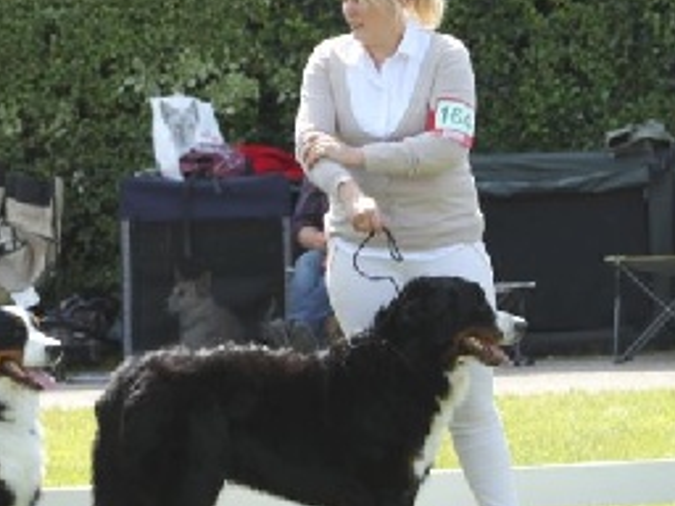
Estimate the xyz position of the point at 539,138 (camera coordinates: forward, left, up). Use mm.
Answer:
(25907, -1007, 573)

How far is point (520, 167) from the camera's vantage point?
2459 cm

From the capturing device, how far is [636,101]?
84.6 ft

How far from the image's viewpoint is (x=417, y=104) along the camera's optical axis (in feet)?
44.1

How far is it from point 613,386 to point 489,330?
8960mm

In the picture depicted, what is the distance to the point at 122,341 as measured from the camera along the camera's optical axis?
81.7ft

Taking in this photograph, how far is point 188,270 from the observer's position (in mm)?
24231

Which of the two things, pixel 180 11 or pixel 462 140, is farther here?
pixel 180 11

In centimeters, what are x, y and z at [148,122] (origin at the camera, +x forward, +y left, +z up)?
(2595, 94, 65)

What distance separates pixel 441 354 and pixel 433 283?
0.18 meters

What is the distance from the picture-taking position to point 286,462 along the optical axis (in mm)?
13287

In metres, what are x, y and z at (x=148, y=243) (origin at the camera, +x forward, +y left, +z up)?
(24.29, 0.88, 0.04)

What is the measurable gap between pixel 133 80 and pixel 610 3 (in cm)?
242

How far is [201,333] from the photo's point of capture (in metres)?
24.1

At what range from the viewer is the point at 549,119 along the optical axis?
2585 cm

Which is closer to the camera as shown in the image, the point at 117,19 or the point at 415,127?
the point at 415,127

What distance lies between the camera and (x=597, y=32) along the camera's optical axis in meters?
25.7

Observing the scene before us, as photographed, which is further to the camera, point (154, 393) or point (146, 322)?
point (146, 322)

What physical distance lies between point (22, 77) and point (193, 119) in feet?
3.61

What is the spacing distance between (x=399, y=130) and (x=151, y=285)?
10.9 metres

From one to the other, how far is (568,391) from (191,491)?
8455mm
